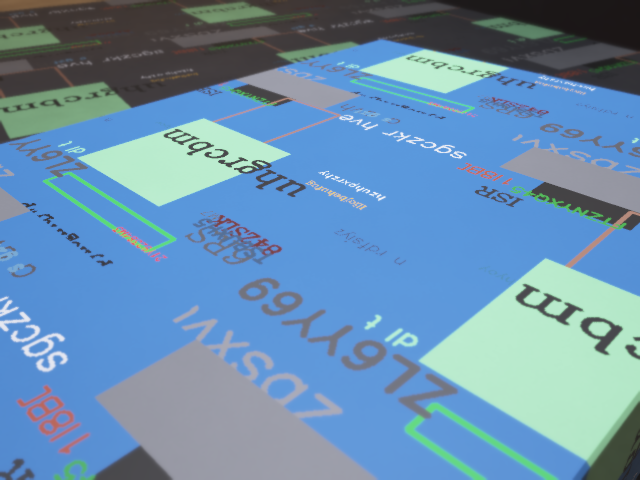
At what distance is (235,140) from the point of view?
21.0 centimetres

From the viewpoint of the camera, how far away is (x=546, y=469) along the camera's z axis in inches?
3.78

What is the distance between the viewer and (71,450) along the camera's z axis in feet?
0.327

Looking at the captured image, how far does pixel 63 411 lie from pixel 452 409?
6.7cm

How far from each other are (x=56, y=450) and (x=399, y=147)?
140 millimetres

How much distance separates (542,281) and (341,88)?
0.144 m

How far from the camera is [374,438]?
3.99 inches

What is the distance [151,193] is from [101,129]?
0.057 metres

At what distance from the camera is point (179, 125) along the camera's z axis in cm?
22.2

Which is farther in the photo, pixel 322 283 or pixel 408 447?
pixel 322 283

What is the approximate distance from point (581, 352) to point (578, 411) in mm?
16

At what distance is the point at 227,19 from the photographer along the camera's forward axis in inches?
23.84

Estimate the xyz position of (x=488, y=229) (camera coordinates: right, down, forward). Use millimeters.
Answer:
(43, -3, 159)

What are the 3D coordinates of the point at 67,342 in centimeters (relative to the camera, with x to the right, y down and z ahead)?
(-4.9, 2.0, 12.2)

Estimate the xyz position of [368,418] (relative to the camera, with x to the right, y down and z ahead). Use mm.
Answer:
(8, 30, 105)

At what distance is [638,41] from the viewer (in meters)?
0.959

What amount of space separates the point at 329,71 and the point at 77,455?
0.214 m

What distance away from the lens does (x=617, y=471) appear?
0.123 metres

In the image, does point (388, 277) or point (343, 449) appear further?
point (388, 277)

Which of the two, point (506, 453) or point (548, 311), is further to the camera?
point (548, 311)

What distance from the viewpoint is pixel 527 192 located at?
176mm
